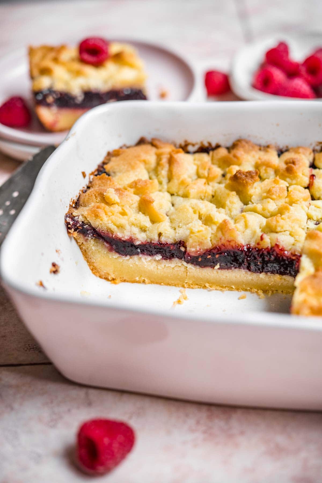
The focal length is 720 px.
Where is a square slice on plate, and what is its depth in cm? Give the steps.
Position in the image: (83, 79)
Opposite edges: (33, 91), (143, 63)
Size in pixels = √((143 - 33)² + (91 - 63)²) = 114 px
Actual size ≈ 6.6 cm
Distance = focal length × actual size / size in pixels = 720 × 6.6 / 114 = 41.7 cm
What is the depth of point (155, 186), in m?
0.321
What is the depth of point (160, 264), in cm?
32.3
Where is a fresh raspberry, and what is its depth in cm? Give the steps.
Position in the image: (103, 445)
Opposite edges: (79, 463), (128, 425)
Size in pixels = √((128 - 79)² + (463 - 425)²) = 62 px
Actual size ≈ 2.2 cm
Distance = focal length × actual size / size in pixels = 720 × 2.2 / 62 = 25.5 cm
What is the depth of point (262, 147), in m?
0.335
